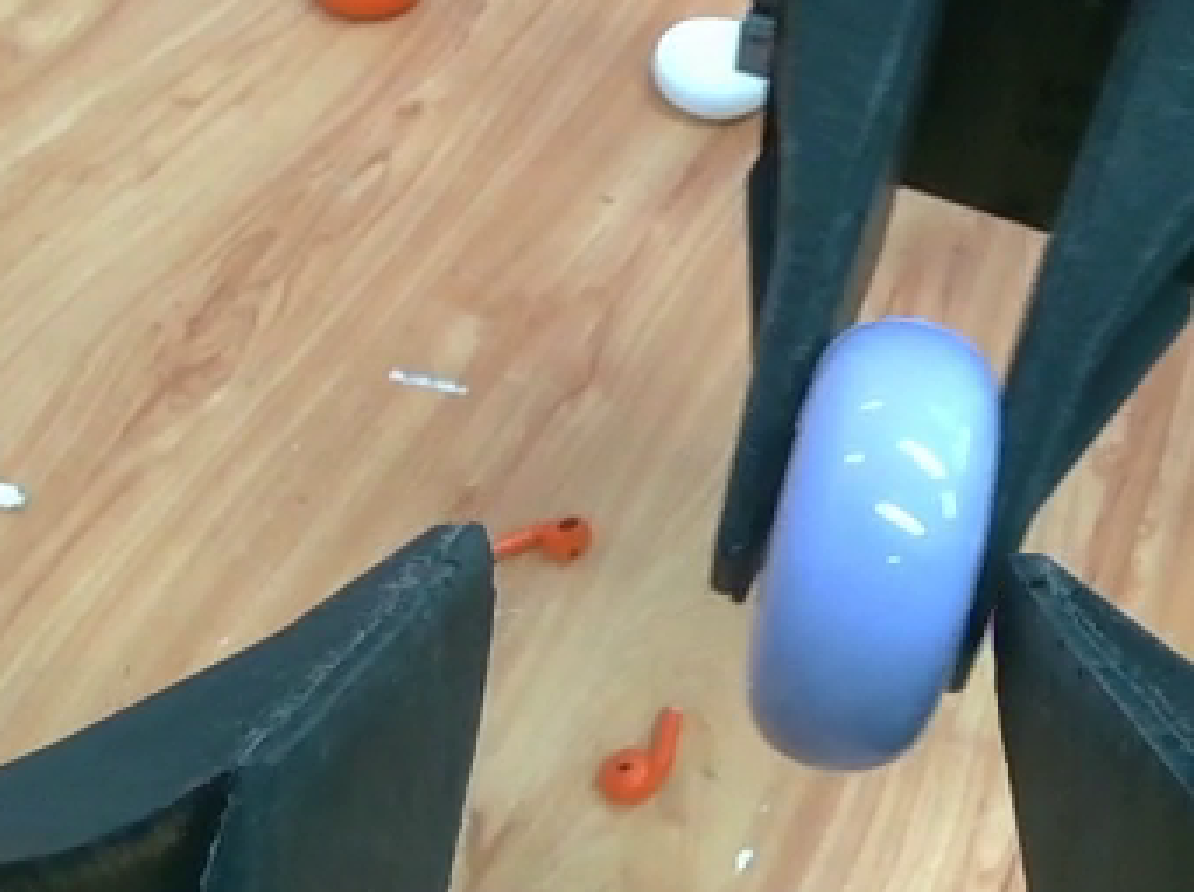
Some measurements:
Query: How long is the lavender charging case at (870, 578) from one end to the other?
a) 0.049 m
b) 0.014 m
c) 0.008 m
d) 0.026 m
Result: a
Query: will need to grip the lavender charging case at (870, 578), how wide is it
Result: 0.022 m.
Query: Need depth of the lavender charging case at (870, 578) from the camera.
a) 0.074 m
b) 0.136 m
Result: b
